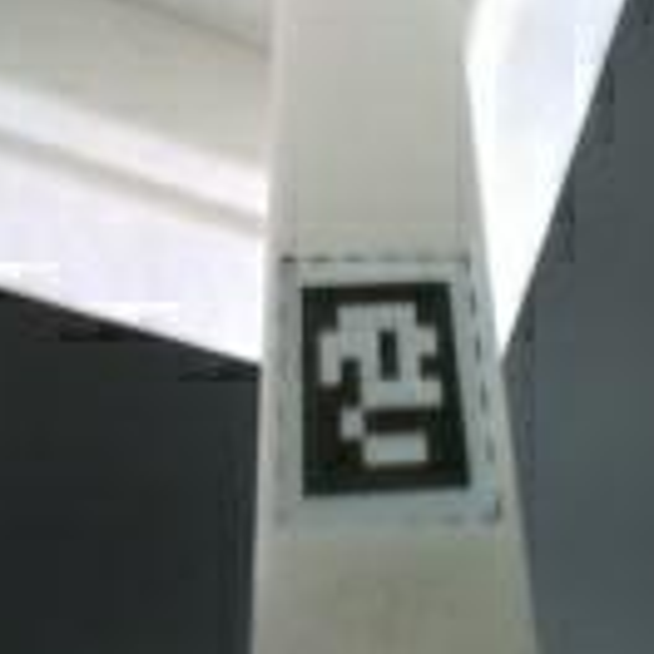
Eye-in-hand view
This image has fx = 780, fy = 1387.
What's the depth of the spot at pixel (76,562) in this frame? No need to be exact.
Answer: 25 cm
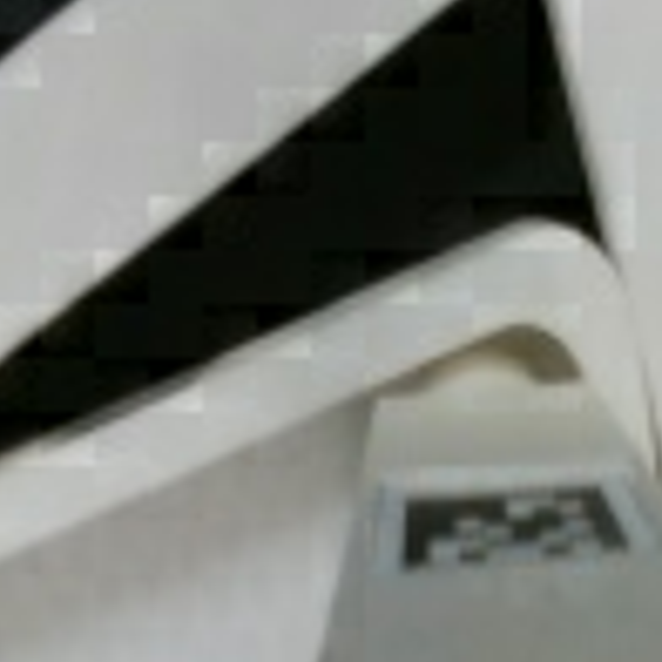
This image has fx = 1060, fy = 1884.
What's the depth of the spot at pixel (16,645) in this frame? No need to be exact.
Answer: 19 cm
